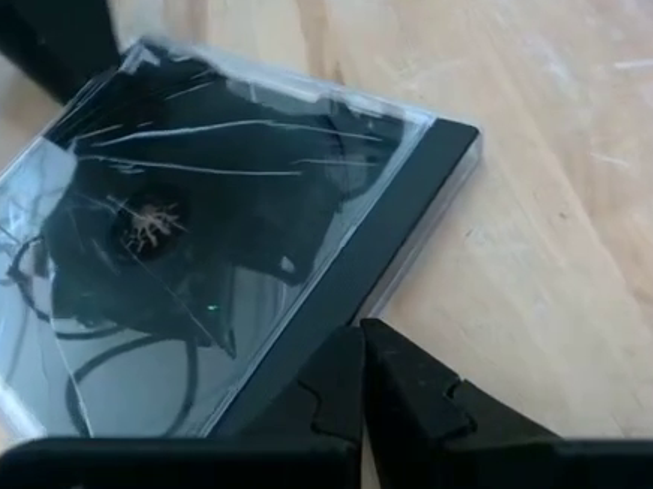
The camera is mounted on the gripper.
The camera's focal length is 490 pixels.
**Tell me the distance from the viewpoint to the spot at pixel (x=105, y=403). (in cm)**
Looks like 10.7 centimetres.

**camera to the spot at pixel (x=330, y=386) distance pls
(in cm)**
7.2 centimetres or so.

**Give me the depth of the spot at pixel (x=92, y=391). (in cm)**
It's roughly 10.9 centimetres from the lens.

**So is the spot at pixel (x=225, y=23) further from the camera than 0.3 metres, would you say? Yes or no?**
no

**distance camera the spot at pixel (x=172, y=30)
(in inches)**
6.8 inches from the camera.

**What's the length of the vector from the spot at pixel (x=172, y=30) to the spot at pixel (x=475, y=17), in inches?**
I get 4.1 inches.

